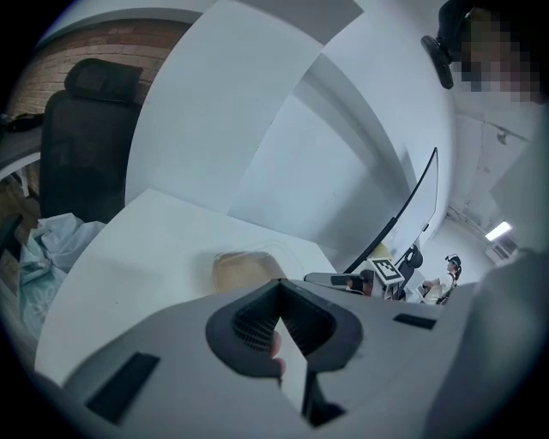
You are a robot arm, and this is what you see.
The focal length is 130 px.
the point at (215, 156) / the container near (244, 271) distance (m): 0.33
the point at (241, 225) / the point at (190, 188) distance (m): 0.22
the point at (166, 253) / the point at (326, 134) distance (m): 0.76
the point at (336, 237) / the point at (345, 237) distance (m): 0.11
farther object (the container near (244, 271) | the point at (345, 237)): point at (345, 237)
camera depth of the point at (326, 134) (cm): 56
